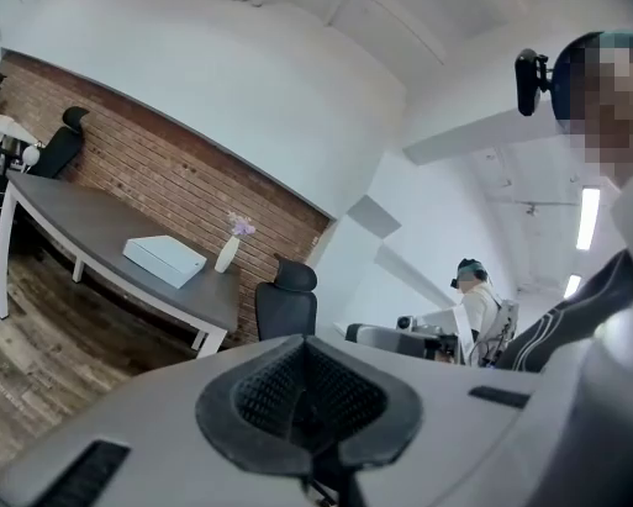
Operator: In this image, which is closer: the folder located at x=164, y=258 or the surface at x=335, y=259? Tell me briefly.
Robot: The folder located at x=164, y=258 is in front.
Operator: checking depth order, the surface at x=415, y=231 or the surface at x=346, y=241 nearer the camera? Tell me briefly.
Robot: Looks like the surface at x=346, y=241.
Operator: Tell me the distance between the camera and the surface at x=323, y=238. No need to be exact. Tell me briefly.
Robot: 142 centimeters, roughly.
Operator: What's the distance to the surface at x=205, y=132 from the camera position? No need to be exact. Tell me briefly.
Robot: The surface at x=205, y=132 sits about 94 centimeters away.
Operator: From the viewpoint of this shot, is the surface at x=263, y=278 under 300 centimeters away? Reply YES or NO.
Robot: YES.
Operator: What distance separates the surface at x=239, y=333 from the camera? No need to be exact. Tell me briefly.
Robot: I'd estimate 136 centimeters.
